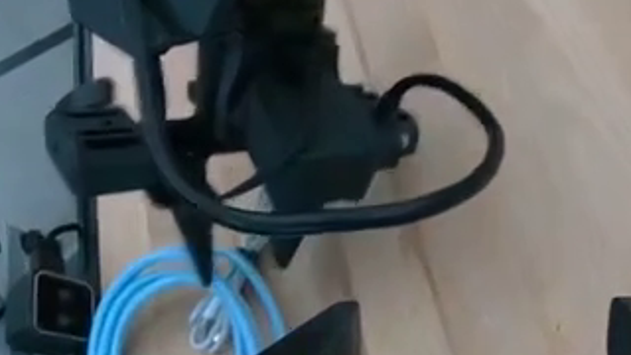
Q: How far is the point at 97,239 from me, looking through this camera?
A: 50.6 cm
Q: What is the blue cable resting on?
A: The blue cable is resting on a light wooden surface.
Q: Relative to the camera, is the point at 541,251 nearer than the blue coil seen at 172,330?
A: yes
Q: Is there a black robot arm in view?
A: Yes, there is.
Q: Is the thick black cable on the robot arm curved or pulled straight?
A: The black cable is curved in a big loop.
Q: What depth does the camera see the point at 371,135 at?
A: 27.9 cm
